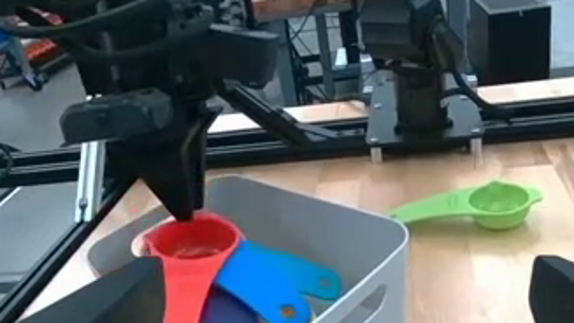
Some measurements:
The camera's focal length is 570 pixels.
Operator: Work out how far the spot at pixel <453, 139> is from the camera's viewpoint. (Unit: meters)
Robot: The depth is 0.606 m.
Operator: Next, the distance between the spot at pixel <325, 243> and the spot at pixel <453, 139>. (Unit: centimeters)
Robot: It comes to 26.0 cm.
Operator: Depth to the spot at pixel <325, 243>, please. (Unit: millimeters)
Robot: Its depth is about 411 mm.
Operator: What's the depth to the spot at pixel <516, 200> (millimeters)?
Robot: 471 mm from the camera.
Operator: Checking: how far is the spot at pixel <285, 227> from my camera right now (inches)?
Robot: Roughly 17.2 in from the viewpoint.
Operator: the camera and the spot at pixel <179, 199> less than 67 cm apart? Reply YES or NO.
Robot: YES
